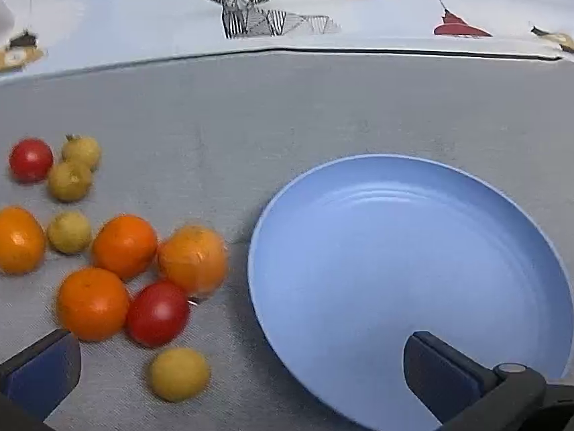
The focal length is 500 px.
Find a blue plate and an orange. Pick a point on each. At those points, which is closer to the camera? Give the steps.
Blue plate: at (368, 252), depth ≈ 29.8 cm
Orange: at (92, 297), depth ≈ 23.9 cm
Depths: 23.9 < 29.8
Closer: orange
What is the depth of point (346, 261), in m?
0.292
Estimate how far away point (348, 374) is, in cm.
24.1
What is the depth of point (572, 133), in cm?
40.7
